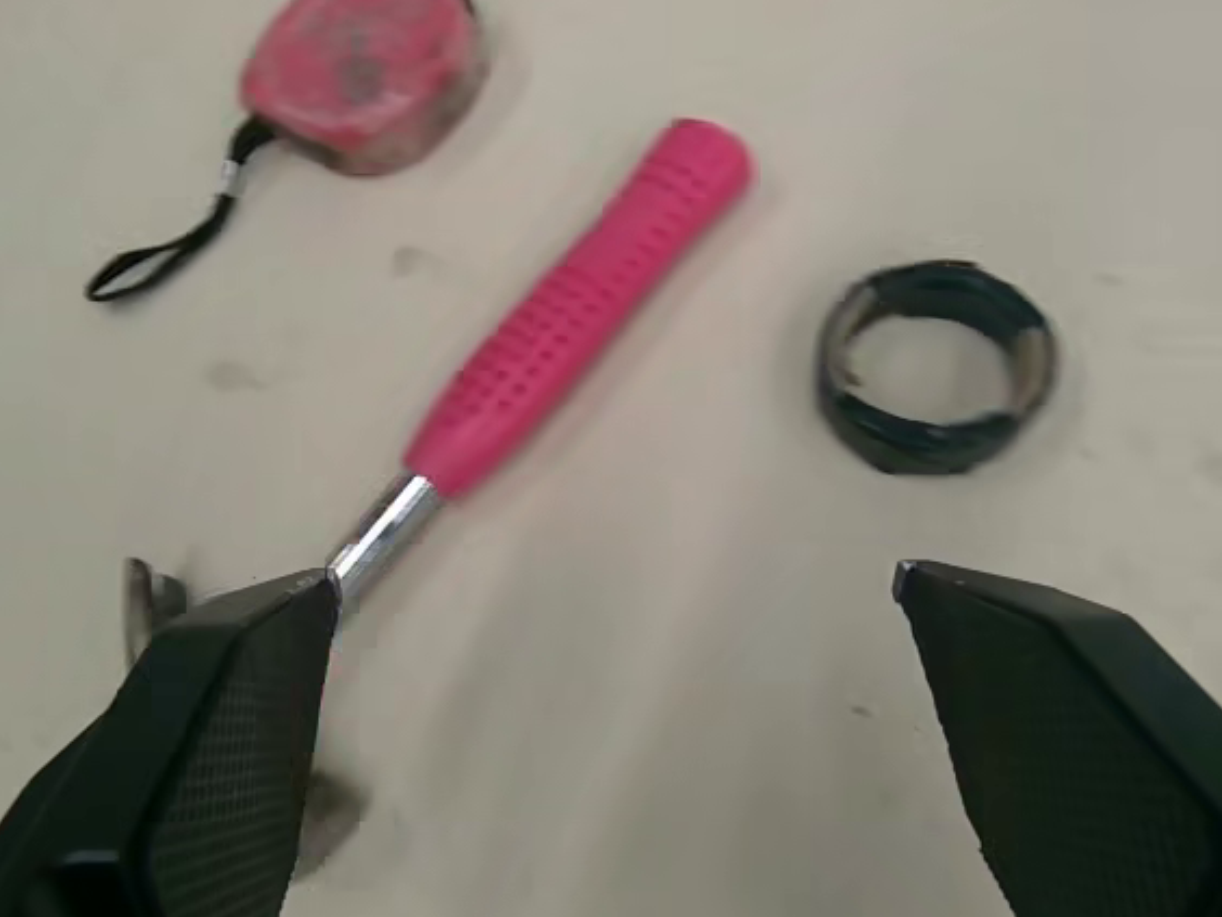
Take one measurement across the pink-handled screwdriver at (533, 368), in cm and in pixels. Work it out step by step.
True size ≈ 2.0 cm
Edges: (493, 334), (564, 395)
Size in the image = √((564 − 493)² + (395 − 334)²) = 94 px
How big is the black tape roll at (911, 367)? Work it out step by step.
True size ≈ 4.2 cm
Edges: (817, 367), (1056, 367)
Size in the image = 1056 − 817 = 239 px
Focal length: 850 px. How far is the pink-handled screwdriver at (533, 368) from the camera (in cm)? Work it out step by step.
Depth = focal length × true size / size in the image = 850 × 2.0 / 94 = 18.1 cm
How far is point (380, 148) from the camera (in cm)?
21.9
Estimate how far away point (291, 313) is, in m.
0.214
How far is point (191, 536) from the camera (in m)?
0.197
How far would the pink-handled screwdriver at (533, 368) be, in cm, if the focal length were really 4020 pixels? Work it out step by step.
Depth = focal length × true size / size in the image = 4020 × 2.0 / 94 = 85.5 cm
